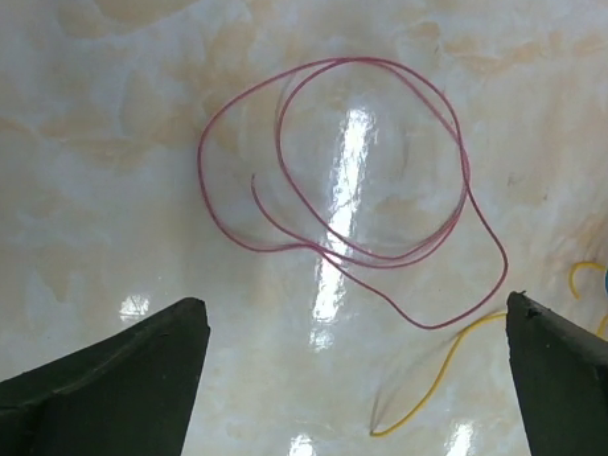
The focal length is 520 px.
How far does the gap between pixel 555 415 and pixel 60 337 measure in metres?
0.164

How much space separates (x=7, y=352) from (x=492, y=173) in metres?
0.202

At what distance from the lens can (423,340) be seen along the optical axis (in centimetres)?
23.9

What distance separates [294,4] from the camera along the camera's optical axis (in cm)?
18.3

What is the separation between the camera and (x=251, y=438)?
0.738 ft

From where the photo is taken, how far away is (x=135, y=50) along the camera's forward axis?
0.567ft

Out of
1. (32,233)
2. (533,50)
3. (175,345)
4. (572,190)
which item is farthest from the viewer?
(572,190)

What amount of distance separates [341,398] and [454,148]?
122 millimetres

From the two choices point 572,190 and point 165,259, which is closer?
point 165,259

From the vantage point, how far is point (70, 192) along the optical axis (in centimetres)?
17.8

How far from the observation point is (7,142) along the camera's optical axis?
16.9cm

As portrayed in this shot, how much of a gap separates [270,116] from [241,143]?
14 millimetres

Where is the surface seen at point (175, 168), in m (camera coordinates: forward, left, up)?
(0.186, 0.045, 0.021)

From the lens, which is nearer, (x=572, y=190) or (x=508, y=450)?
(x=572, y=190)

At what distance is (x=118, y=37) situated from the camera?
0.170 m

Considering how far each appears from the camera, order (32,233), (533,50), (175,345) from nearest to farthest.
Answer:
(175,345), (32,233), (533,50)

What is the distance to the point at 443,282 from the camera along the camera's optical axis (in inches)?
9.17

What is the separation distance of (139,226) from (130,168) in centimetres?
2.1

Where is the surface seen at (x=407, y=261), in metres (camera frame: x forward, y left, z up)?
(0.224, -0.046, -0.015)

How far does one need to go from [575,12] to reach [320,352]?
185mm

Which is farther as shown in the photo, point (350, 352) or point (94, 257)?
point (350, 352)

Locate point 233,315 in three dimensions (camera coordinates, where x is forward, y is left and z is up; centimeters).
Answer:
(20.7, 2.8, -3.5)

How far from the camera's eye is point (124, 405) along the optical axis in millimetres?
100
